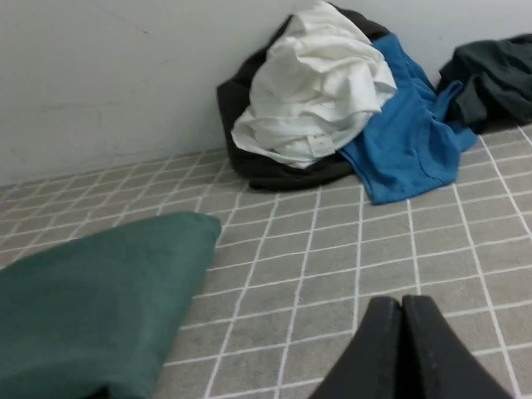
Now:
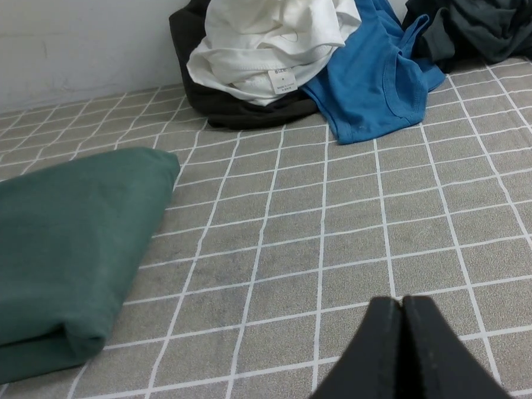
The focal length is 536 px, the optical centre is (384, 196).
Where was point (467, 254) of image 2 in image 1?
[501, 315]
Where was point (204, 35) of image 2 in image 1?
[249, 104]
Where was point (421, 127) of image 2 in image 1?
[454, 187]
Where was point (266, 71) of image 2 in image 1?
[305, 137]
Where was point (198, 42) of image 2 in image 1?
[242, 110]
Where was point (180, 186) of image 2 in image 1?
[221, 247]
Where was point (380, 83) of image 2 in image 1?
[414, 146]
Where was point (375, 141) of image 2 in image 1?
[408, 201]
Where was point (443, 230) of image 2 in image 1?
[476, 291]
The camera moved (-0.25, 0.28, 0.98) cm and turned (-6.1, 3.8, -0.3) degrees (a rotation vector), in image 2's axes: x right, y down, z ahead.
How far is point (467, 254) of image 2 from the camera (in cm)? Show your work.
Match in image 1: (501, 315)
Lens distortion: small
Without the rotation = (501, 315) rotated by (6.1, -3.8, 0.3) degrees = (462, 256)
Parallax in x = 462 - 467 = -5 px, too small to triangulate
Estimated depth ≈ 36.4 cm
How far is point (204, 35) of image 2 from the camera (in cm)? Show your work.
Match in image 1: (249, 104)
Lens distortion: small
Without the rotation = (249, 104) rotated by (6.1, -3.8, 0.3) degrees = (207, 41)
Parallax in y = 41 - 35 = 6 px, too small to triangulate
Estimated depth ≈ 64.9 cm
